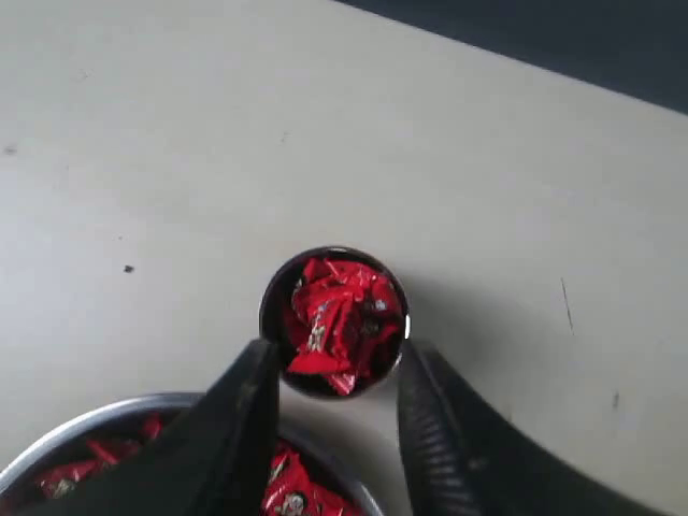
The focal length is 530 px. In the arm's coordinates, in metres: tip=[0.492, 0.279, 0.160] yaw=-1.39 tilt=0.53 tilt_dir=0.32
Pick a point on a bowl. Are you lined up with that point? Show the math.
Bowl: at (283, 284)
Where the gripper would land: (355, 354)
Gap right in the image ≈ -0.033 m
Gap up in the image ≈ 0.029 m
Image right, in the arm's axes = (cos(yaw), sin(yaw)) = (cos(-1.39), sin(-1.39)) = (0.180, -0.984)
Image up, in the arm's axes = (-sin(yaw), cos(yaw)) = (0.984, 0.180)
Move = gap right * image right + gap up * image up = -0.033 * (0.180, -0.984) + 0.029 * (0.984, 0.180) = (0.023, 0.038) m
New position = tip + move = (0.492, 0.279) + (0.023, 0.038) = (0.515, 0.317) m
Distance to move = sqrt(0.023^2 + 0.038^2) = 0.044 m
Lined up (within 0.02 m)? 0.044 >= 0.02, so no
